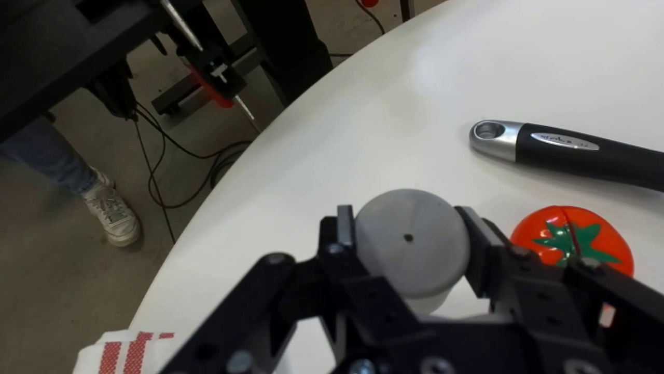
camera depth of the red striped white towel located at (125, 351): 231 mm
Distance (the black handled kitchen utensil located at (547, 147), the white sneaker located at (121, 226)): 1212 mm
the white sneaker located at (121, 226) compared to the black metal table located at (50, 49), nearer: the black metal table
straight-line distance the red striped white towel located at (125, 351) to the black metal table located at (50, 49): 218 mm
